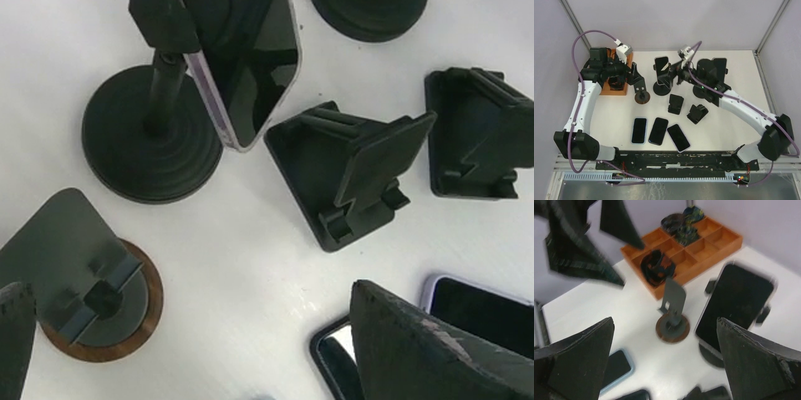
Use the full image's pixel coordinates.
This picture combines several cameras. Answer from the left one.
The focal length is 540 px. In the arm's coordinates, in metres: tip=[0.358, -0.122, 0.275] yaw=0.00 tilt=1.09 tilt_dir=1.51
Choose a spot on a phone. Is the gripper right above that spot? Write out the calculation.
Phone: at (233, 24)
Going straight down, the gripper lands at: (152, 319)
Error right in the picture ≈ 0.028 m
Error up in the picture ≈ 0.126 m
Picture right, in the arm's axes = (cos(yaw), sin(yaw)) = (cos(0.00), sin(0.00)) = (1.000, 0.000)
Picture up, in the arm's axes = (-sin(yaw), cos(yaw)) = (0.000, 1.000)
Move = error right × picture right + error up × picture up = 0.028 × (1.000, 0.000) + 0.126 × (0.000, 1.000) = (0.028, 0.126) m
New position = tip + move = (0.358, -0.122) + (0.028, 0.126) = (0.386, 0.004) m
Distance to move = √(0.028² + 0.126²) = 0.129 m
Lined up (within 0.02 m)? 0.129 ≥ 0.02, so no
